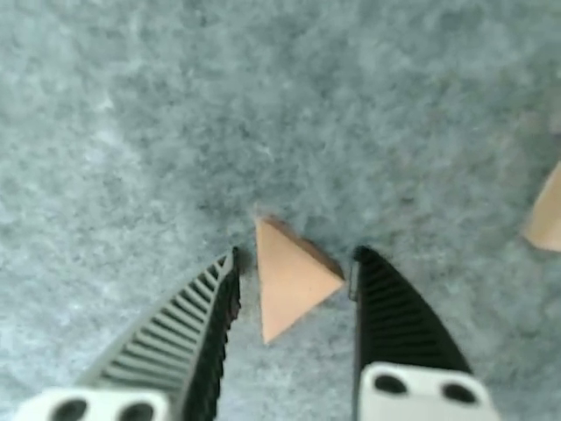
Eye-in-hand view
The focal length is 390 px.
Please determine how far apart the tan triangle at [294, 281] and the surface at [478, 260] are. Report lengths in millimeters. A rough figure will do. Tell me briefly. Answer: Just about 57 mm.
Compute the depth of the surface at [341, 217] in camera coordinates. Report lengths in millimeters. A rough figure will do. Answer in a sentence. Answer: It's roughly 114 mm from the lens.
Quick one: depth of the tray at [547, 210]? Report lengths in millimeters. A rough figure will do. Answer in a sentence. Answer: Its depth is about 111 mm.
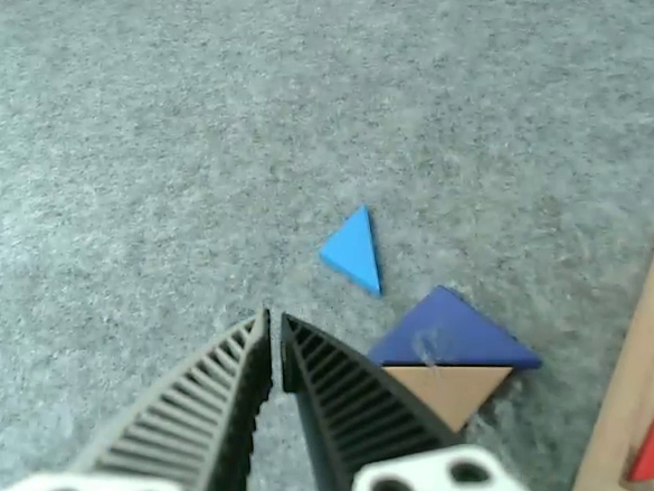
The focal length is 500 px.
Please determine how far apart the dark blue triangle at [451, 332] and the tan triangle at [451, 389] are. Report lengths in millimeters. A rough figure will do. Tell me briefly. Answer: Just about 22 mm.
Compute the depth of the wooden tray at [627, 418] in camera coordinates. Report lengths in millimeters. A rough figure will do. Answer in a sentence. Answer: It's roughly 167 mm from the lens.
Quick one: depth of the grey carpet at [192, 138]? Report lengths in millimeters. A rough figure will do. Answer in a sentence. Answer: Its depth is about 294 mm.
